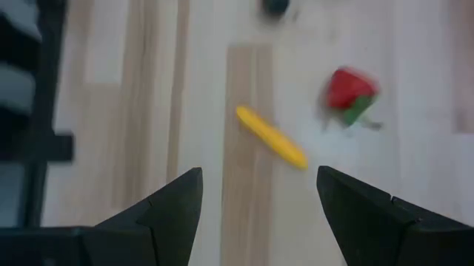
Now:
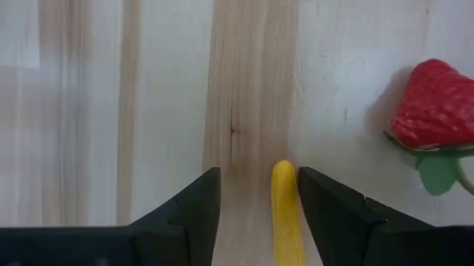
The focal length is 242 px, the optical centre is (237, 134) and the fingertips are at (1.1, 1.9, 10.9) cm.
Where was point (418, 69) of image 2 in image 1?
[334, 74]
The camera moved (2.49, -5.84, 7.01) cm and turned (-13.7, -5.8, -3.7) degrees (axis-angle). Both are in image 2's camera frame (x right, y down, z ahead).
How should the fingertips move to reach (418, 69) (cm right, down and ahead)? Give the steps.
Same point in image 1: (334, 74)
Lens distortion: small
Without the rotation = (334, 74) rotated by (13.7, 5.8, 3.7) degrees = (381, 11)
Shift in y = 11 - 69 = -58 px
Pixels from centre = 11 - 134 = -123 px
Depth = (focal length · move down - pixels from centre · move ahead) / shift = (242 · (-5.84) - (-123) · 7.01) / (-58) = (-1413.28 - (-862.23)) / (-58) = -551.05 / (-58) = 9.5 cm
Right of the camera = (x - centre x) · depth / focal length = (418 - 237) · 9.5 / 242 = 7.1 cm
Down from the camera = (y - centre y) · depth / focal length = (69 - 134) · 9.5 / 242 = -2.6 cm
From the fingertips = (right, down, depth) - fingertips = (7.1, -2.6, 9.5) - (1.1, 1.9, 10.9) = (6.0, -4.5, -1.4) cm
Between the fingers? no
